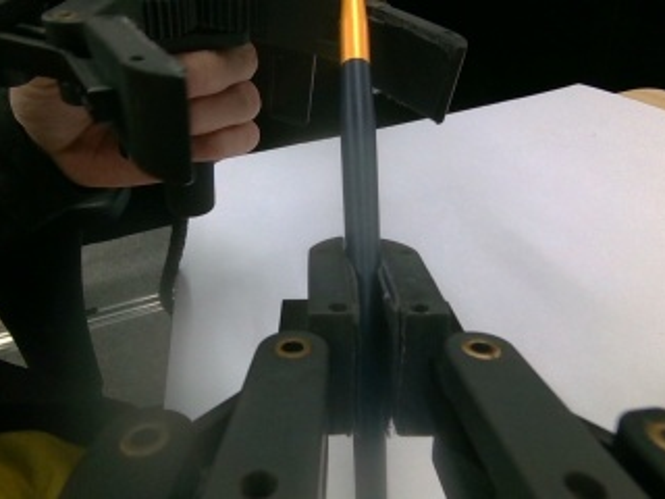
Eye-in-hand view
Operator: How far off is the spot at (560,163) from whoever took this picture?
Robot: Approx. 0.410 m
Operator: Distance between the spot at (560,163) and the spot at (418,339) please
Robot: Approx. 0.396 m
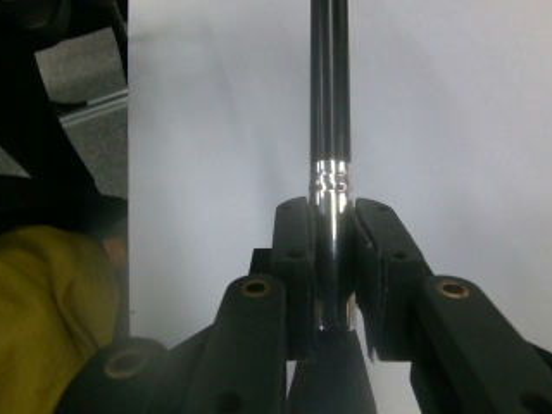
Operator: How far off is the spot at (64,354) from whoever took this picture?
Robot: Approx. 0.284 m
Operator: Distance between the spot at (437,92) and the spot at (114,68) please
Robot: Approx. 1.509 m
